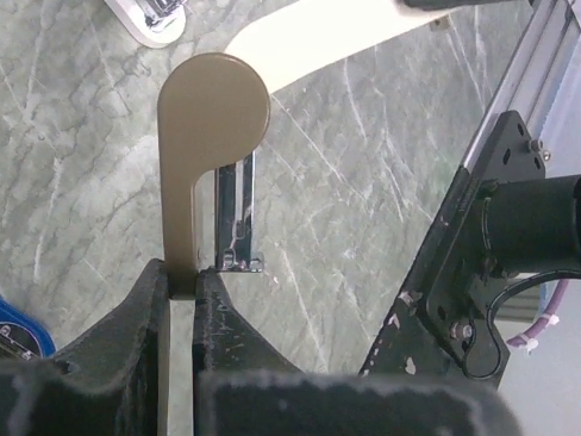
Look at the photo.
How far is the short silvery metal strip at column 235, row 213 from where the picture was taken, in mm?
134
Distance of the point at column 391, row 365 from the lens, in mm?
312
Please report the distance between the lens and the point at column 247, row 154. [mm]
120
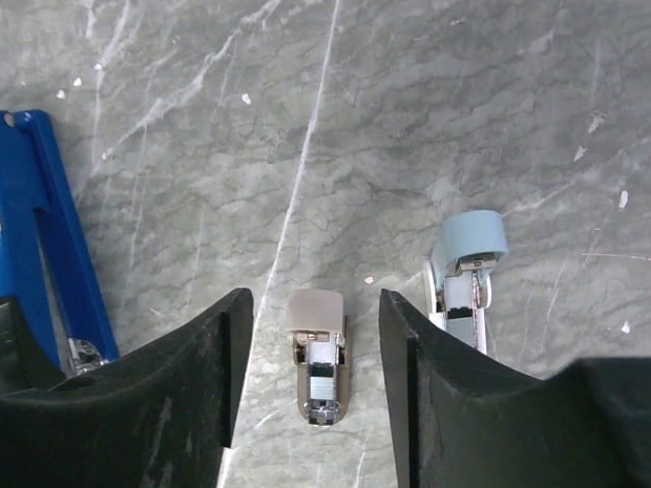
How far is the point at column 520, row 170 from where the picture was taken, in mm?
217
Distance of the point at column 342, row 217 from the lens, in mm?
230
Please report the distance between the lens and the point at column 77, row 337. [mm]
248
